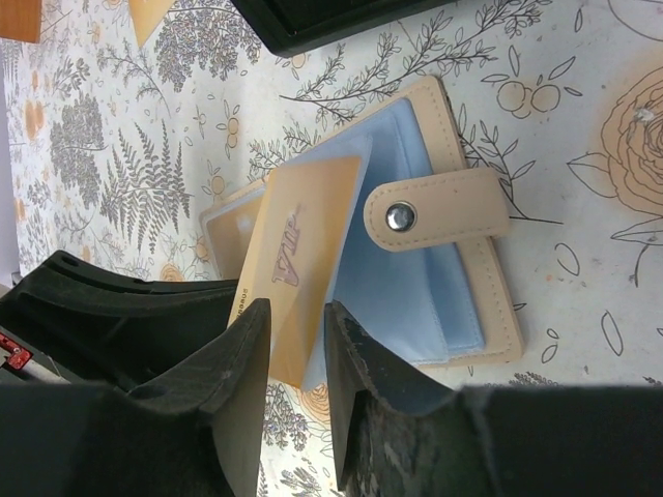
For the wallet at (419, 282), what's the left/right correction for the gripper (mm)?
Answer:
right: 45 millimeters
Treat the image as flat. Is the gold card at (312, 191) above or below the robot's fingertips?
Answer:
above
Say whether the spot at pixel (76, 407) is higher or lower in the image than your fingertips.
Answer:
lower
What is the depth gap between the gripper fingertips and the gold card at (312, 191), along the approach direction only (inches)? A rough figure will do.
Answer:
2 inches
